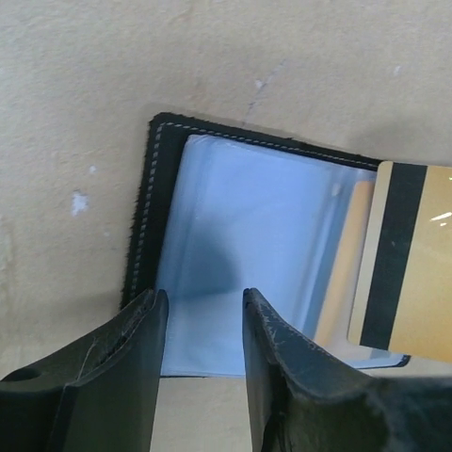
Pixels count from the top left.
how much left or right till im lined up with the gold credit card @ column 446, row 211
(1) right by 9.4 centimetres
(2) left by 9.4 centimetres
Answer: 1
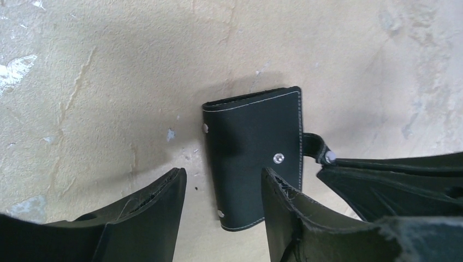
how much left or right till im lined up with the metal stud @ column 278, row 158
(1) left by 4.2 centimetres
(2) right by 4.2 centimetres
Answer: 2
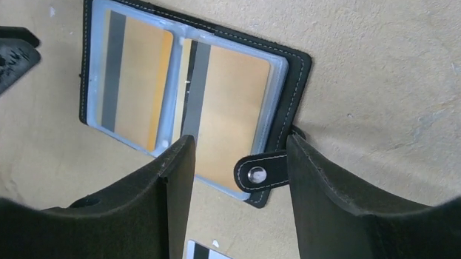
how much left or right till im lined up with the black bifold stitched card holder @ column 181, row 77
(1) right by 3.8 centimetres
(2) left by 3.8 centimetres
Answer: 2
